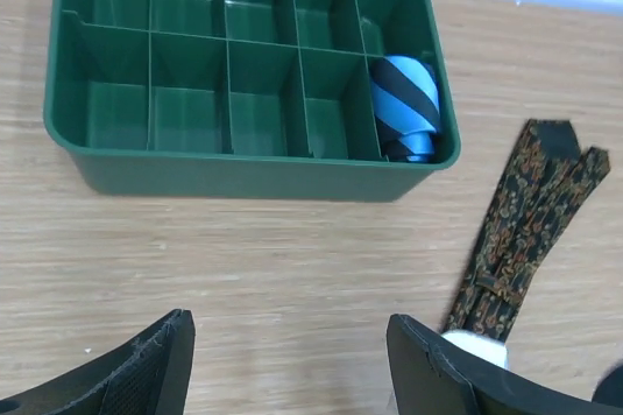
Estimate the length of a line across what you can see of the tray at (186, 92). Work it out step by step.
Physical size: about 30.4 cm
Edges: (45, 95), (450, 95)
Size in pixels = 450 - 45 = 405 px
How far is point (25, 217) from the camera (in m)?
0.352
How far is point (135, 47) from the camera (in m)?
0.358
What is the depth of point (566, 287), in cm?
45.4
